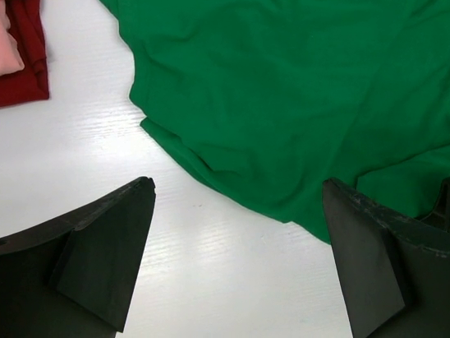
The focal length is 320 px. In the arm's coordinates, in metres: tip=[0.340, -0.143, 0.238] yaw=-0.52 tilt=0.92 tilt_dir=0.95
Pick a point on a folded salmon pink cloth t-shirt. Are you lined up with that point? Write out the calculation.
Folded salmon pink cloth t-shirt: pixel (2, 17)
Spot straight below the gripper: (220, 164)
Error right in the picture: about -0.210 m
Error up in the picture: about 0.144 m
Picture right, in the arm's axes = (cos(yaw), sin(yaw)) = (cos(-0.52), sin(-0.52)) = (0.868, -0.497)
Picture up, in the arm's axes = (-sin(yaw), cos(yaw)) = (0.497, 0.868)
Move = error right * picture right + error up * picture up = -0.210 * (0.868, -0.497) + 0.144 * (0.497, 0.868) = (-0.111, 0.229) m
Target = tip + move = (0.340, -0.143) + (-0.111, 0.229) = (0.229, 0.086) m
Length of the move = sqrt((-0.111)^2 + 0.229^2) = 0.254 m
Lined up (within 0.02 m)? 0.254 >= 0.02, so no
